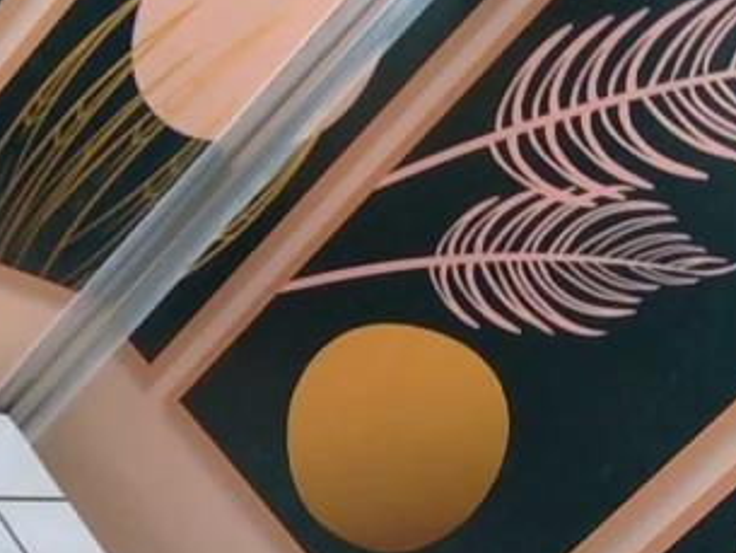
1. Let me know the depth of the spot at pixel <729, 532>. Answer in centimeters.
64.2
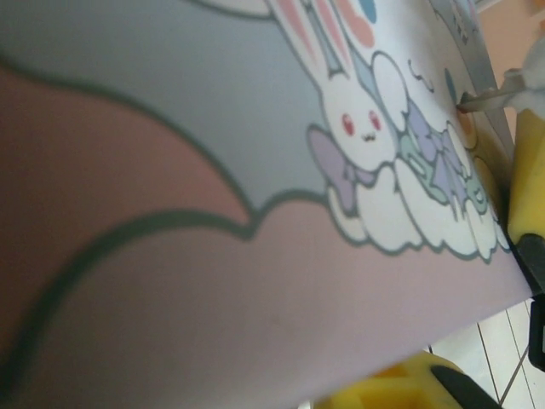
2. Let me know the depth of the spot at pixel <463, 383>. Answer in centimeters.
5.9
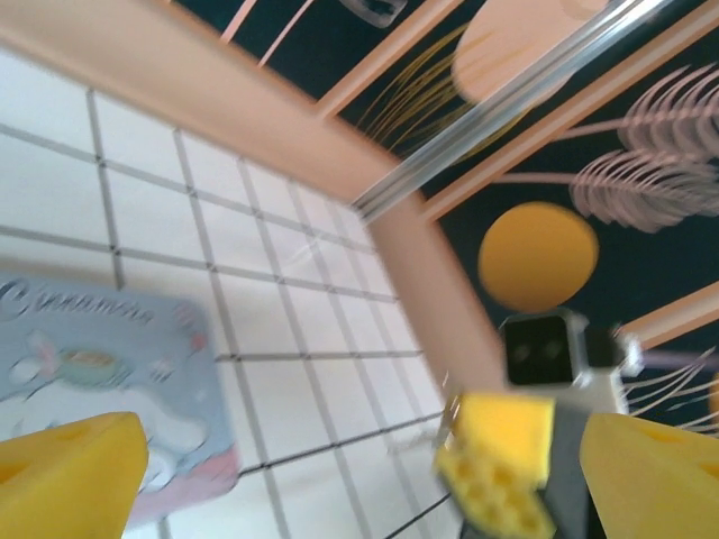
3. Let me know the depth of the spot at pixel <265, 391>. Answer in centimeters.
42.4
